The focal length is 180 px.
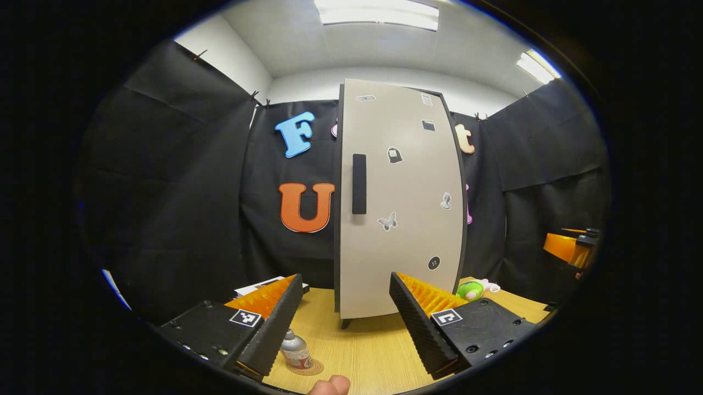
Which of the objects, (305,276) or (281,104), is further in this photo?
(281,104)

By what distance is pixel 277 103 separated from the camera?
3.591 feet

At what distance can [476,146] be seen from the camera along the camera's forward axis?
1.03 m

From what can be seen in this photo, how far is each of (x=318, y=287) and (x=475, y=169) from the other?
4.363ft

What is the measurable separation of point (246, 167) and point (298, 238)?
574mm

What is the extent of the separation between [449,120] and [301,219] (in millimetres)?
816

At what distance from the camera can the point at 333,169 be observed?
0.96m

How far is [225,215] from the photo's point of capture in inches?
29.58

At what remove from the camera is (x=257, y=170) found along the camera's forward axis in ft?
3.00

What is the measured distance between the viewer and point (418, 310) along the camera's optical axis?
0.08 meters

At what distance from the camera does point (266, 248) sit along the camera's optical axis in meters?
0.83

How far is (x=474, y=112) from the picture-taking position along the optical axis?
107.2 centimetres

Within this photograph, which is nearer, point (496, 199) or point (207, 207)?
point (207, 207)

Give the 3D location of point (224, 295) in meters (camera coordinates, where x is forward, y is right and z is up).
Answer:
(0.623, -0.679, -0.606)

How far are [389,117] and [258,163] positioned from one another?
0.83 meters

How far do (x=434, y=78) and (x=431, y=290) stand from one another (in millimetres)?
2006

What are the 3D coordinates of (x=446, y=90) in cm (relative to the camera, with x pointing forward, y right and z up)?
(117.9, 91.8, 114.8)

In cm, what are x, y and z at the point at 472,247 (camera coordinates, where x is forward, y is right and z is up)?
(91.6, 81.0, -37.6)

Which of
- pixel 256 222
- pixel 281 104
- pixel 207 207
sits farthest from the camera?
pixel 281 104

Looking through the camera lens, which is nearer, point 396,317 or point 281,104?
point 396,317

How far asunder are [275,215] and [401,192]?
0.71 meters

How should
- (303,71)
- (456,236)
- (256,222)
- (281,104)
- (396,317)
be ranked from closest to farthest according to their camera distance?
(456,236), (396,317), (256,222), (281,104), (303,71)

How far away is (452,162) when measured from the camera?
0.43 meters
